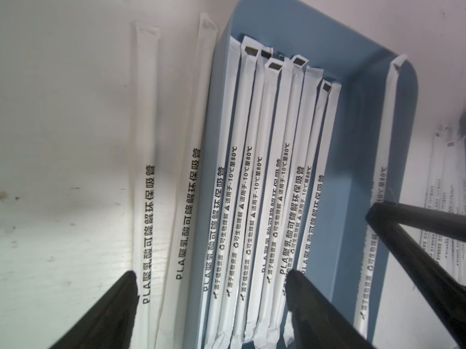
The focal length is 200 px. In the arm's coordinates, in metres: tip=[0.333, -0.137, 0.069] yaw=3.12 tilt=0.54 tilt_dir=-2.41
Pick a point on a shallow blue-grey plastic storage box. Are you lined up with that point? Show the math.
Shallow blue-grey plastic storage box: pixel (271, 17)
Where the gripper would land: (186, 231)
Gap right in the image ≈ 0.052 m
Gap up in the image ≈ 0.137 m
Image right, in the arm's axes = (cos(yaw), sin(yaw)) = (cos(3.12), sin(3.12)) = (-1.000, 0.022)
Image up, in the arm's axes = (-sin(yaw), cos(yaw)) = (-0.022, -1.000)
Move = gap right × image right + gap up × image up = 0.052 × (-1.000, 0.022) + 0.137 × (-0.022, -1.000) = (-0.055, -0.136) m
New position = tip + move = (0.333, -0.137) + (-0.055, -0.136) = (0.278, -0.273) m
Distance to move = √((-0.055)² + (-0.136)²) = 0.147 m
Lined up (within 0.02 m)? 0.147 ≥ 0.02, so no
